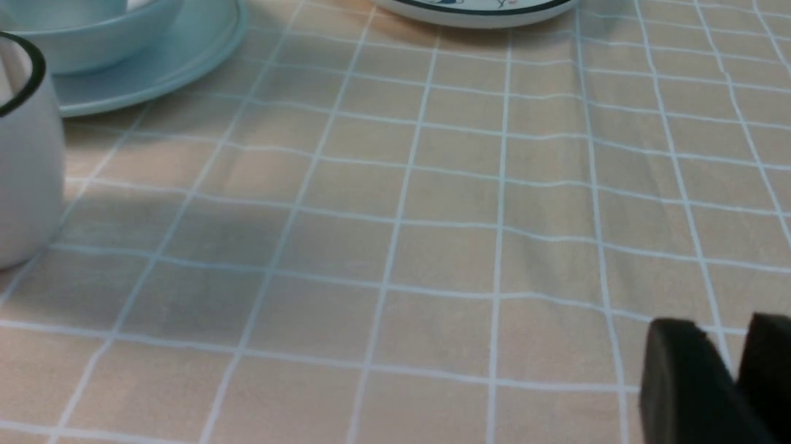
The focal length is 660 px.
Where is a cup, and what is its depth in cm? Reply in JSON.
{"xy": [31, 120], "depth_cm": 23.2}
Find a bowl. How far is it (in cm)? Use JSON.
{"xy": [82, 49], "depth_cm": 32.0}
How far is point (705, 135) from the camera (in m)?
0.38
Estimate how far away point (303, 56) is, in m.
0.41
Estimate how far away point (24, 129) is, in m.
0.23
